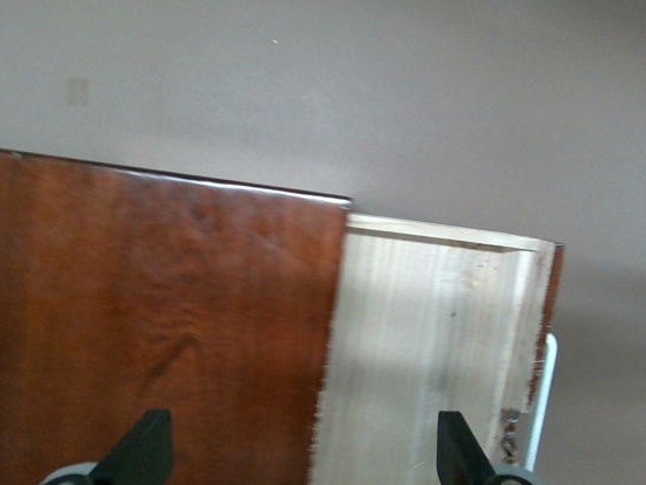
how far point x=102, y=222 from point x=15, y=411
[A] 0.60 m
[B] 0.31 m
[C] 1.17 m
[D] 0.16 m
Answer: [D]
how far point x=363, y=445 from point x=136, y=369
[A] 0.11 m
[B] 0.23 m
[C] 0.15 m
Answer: [B]
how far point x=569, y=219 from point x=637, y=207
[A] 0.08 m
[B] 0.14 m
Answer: [A]
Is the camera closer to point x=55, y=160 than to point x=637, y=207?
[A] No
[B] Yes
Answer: [B]
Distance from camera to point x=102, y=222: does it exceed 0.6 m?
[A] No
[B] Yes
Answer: [A]
